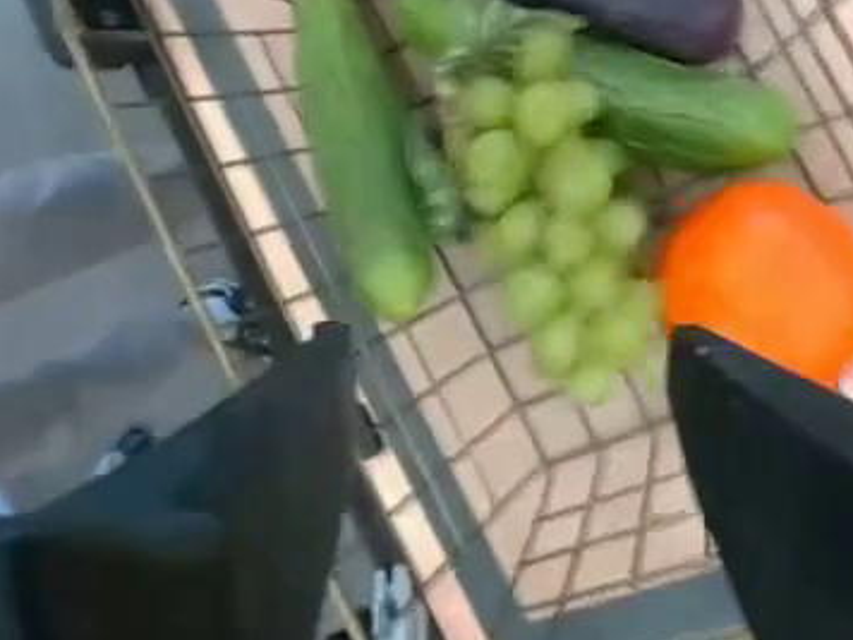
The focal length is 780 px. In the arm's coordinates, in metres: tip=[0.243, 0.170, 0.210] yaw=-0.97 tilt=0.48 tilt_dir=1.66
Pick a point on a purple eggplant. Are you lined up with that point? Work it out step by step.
Purple eggplant: pixel (655, 1)
Spot straight below the gripper: (693, 221)
Error right in the picture ~ -0.018 m
Error up in the picture ~ 0.076 m
Picture right, in the arm's axes = (cos(yaw), sin(yaw)) = (cos(-0.97), sin(-0.97)) = (0.565, -0.825)
Picture up, in the arm's axes = (-sin(yaw), cos(yaw)) = (0.825, 0.565)
Move = error right * picture right + error up * picture up = -0.018 * (0.565, -0.825) + 0.076 * (0.825, 0.565) = (0.053, 0.058) m
Target = tip + move = (0.243, 0.170) + (0.053, 0.058) = (0.296, 0.228) m
Distance to move = sqrt(0.053**2 + 0.058**2) = 0.079 m
Lined up (within 0.02 m)? 0.079 >= 0.02, so no
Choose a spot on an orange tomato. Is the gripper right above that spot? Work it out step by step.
Orange tomato: pixel (772, 284)
Spot straight below the gripper: (693, 221)
Error right in the picture ~ 0.027 m
Error up in the picture ~ -0.017 m
Picture right, in the arm's axes = (cos(yaw), sin(yaw)) = (cos(-0.97), sin(-0.97)) = (0.565, -0.825)
Picture up, in the arm's axes = (-sin(yaw), cos(yaw)) = (0.825, 0.565)
Move = error right * picture right + error up * picture up = 0.027 * (0.565, -0.825) + (-0.017) * (0.825, 0.565) = (0.001, -0.032) m
Target = tip + move = (0.243, 0.170) + (0.001, -0.032) = (0.244, 0.138) m
Distance to move = sqrt(0.001**2 + (-0.032)**2) = 0.032 m
Lined up (within 0.02 m)? 0.032 >= 0.02, so no
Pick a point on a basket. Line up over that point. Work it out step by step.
Basket: pixel (528, 482)
Spot straight below the gripper: (693, 221)
Error right in the picture ~ -0.074 m
Error up in the picture ~ -0.130 m
Picture right, in the arm's axes = (cos(yaw), sin(yaw)) = (cos(-0.97), sin(-0.97)) = (0.565, -0.825)
Picture up, in the arm's axes = (-sin(yaw), cos(yaw)) = (0.825, 0.565)
Move = error right * picture right + error up * picture up = -0.074 * (0.565, -0.825) + (-0.130) * (0.825, 0.565) = (-0.149, -0.012) m
Target = tip + move = (0.243, 0.170) + (-0.149, -0.012) = (0.094, 0.158) m
Distance to move = sqrt((-0.149)**2 + (-0.012)**2) = 0.149 m
Lined up already (within 0.02 m)? 0.149 >= 0.02, so no
